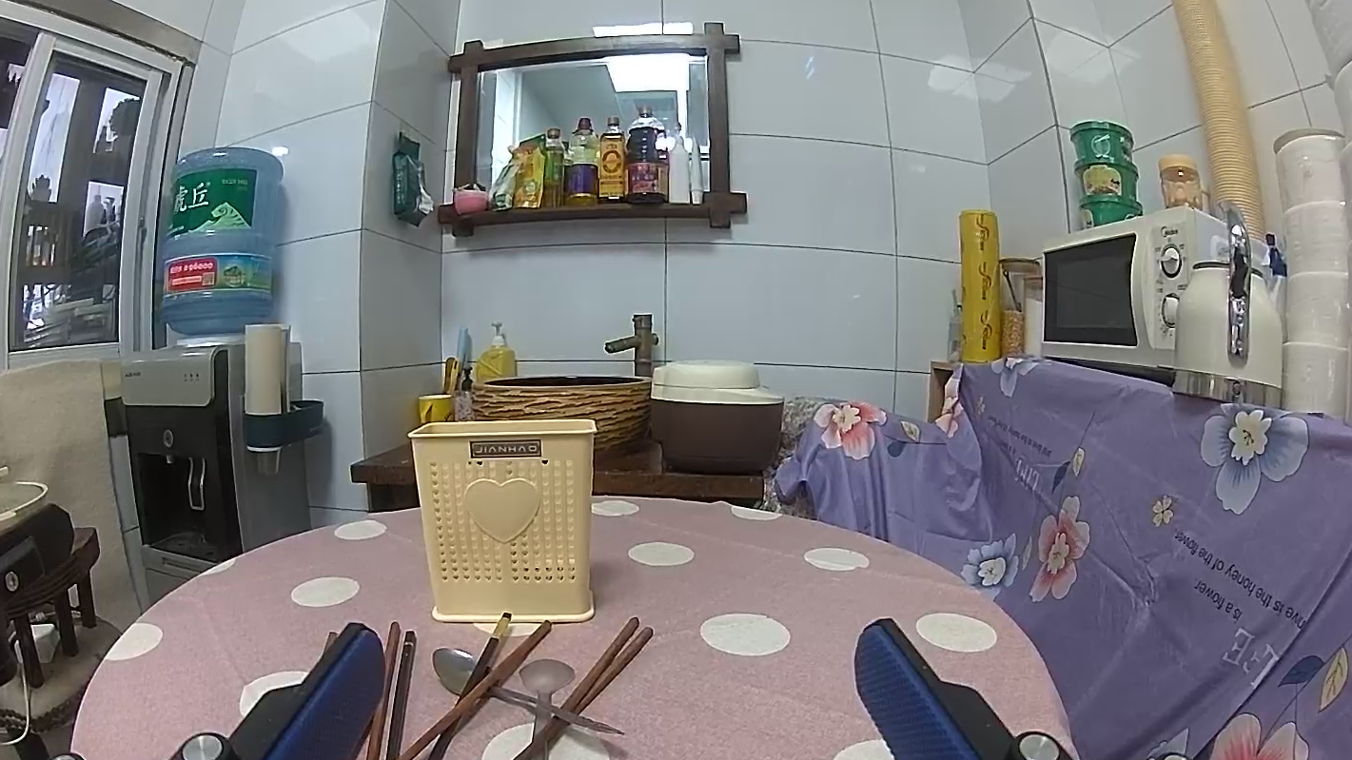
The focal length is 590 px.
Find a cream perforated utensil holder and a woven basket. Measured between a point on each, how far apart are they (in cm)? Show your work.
Cream perforated utensil holder: pixel (504, 490), depth ~ 42.9 cm
Woven basket: pixel (616, 404), depth ~ 107.6 cm
Gap in the image plane ~ 14.7 cm
Depth gap = 107.6 - 42.9 = 64.7 cm
Total distance = sqrt(gap in the image plane**2 + depth gap**2) = sqrt(14.7**2 + 64.7**2) = 66.3 cm
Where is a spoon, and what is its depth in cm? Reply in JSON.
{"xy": [547, 674], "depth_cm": 36.3}
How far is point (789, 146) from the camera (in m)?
1.273
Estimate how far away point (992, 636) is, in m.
0.380
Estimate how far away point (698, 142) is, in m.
1.305
